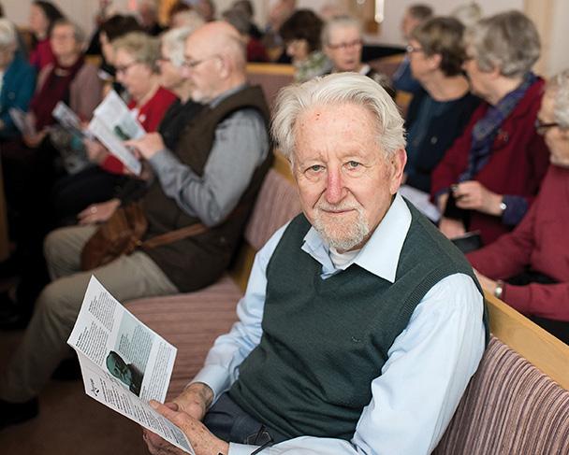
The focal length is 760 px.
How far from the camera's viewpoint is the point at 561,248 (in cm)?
236

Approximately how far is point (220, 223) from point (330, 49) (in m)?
1.96

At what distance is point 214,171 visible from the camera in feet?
9.27

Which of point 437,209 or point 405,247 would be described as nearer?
point 405,247

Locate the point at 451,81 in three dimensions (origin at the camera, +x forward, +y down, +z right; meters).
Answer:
(3.73, -0.71, 0.82)

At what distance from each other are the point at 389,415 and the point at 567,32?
4352mm

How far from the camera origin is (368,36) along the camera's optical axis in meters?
9.55

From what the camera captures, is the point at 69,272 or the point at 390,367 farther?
the point at 69,272

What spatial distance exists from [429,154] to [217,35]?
1.18 meters

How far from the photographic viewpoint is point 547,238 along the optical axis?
2.41 meters

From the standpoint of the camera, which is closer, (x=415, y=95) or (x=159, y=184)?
(x=159, y=184)

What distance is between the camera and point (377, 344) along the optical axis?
1.61 meters

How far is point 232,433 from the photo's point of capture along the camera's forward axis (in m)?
1.89

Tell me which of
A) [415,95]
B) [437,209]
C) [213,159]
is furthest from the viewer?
[415,95]

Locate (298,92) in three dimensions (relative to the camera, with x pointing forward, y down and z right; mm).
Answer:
(1710, -302, 30)

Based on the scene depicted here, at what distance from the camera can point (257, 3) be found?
1162cm

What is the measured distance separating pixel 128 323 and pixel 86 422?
1.45 meters

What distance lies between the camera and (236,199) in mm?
2859

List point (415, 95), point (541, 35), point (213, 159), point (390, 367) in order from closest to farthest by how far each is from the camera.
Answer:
point (390, 367) < point (213, 159) < point (415, 95) < point (541, 35)

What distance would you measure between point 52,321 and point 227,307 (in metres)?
0.65

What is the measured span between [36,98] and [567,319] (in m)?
4.49

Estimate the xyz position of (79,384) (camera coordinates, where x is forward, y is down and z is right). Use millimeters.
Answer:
(3336, 686, -897)

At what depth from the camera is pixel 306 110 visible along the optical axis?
1.68m
